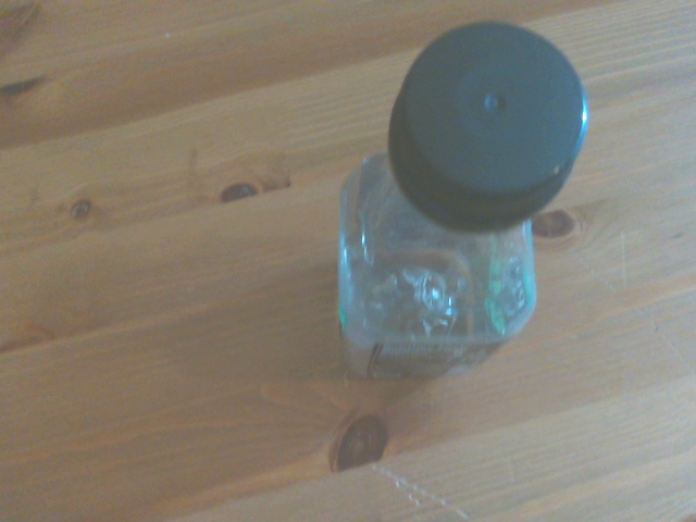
- Estimate depth: the surface at (125, 191). A rough figure will do.
- approximately 339 mm
- From where this photo was taken, how far away is the surface at (48, 450)? A rough figure will do.
- approximately 306 mm
- Out of the surface at (115, 15) and the surface at (59, 408), which one is the farther away?
- the surface at (115, 15)
- From this vantage point, how far off is the surface at (679, 290)? A rough figure will do.
- approximately 323 mm
